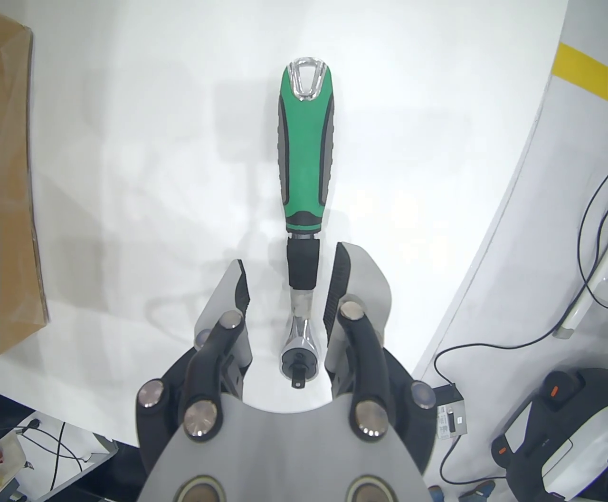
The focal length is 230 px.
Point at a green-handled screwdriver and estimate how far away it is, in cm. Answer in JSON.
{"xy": [305, 109], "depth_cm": 10.6}
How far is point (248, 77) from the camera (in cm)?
12.4
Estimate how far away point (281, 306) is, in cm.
17.6
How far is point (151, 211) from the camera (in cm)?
15.6
